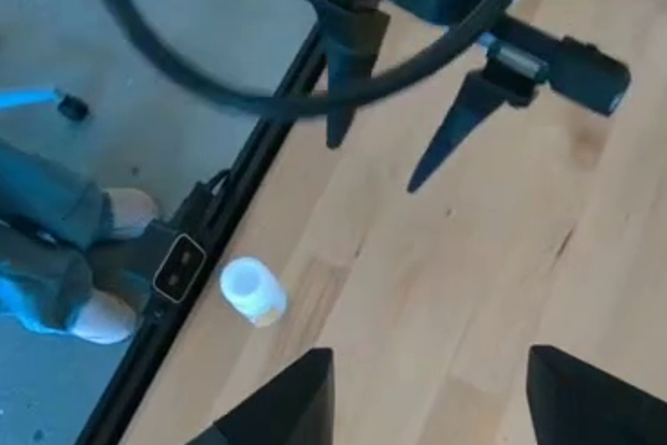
For my lab report, what is the width of the white bottle? In cm, please. Digits only.
3.3

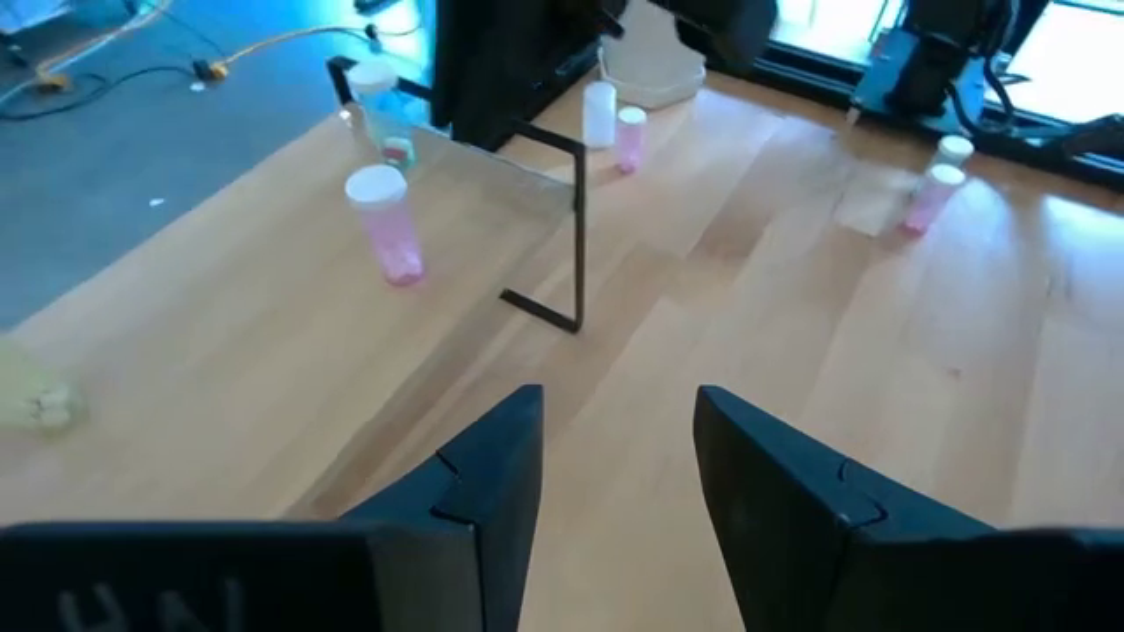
For my lab report, what is the width of the pink bottle seen at (x=376, y=183)? In cm, please. Digits only.
2.2

